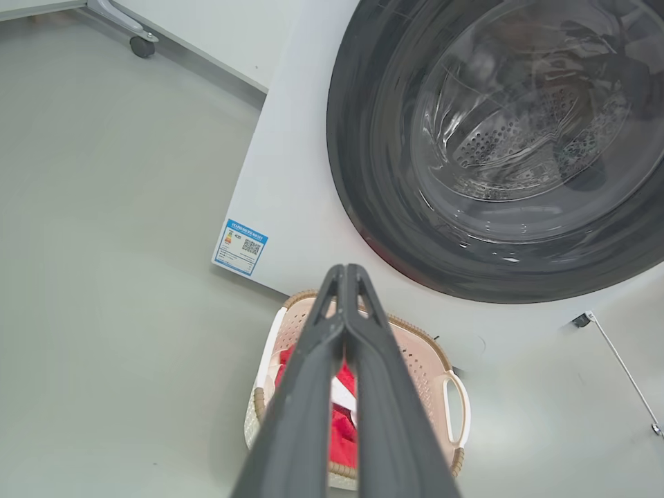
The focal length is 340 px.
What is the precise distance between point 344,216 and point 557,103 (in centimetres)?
30.6

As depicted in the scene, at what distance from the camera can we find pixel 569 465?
730 millimetres

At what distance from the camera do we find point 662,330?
1.580 metres

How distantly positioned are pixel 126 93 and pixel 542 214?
98.4 cm

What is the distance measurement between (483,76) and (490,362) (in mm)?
539

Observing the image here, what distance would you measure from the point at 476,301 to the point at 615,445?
2.581 ft

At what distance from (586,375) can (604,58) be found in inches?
40.93

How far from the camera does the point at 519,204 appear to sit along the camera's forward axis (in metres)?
0.485

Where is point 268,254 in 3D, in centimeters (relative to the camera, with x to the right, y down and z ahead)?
(-10.9, 1.1, 59.2)

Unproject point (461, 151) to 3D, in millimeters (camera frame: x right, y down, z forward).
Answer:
(176, -131, 459)

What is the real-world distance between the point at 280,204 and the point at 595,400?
1.103m

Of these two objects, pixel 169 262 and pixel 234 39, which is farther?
pixel 234 39

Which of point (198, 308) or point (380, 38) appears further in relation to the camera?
point (198, 308)

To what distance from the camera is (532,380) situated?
877mm

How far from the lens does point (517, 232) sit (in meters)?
0.492

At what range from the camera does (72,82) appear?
31.92 inches

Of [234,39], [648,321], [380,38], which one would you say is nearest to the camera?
[380,38]

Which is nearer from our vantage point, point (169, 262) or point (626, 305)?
point (169, 262)

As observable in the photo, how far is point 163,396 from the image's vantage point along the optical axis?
18.24 inches

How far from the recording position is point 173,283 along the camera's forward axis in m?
0.588

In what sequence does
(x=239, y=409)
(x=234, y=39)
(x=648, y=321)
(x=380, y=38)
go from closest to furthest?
(x=380, y=38)
(x=239, y=409)
(x=234, y=39)
(x=648, y=321)

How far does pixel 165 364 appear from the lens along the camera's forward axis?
49.4 cm

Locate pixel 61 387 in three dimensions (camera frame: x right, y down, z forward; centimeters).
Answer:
(-34.0, 17.4, 41.6)
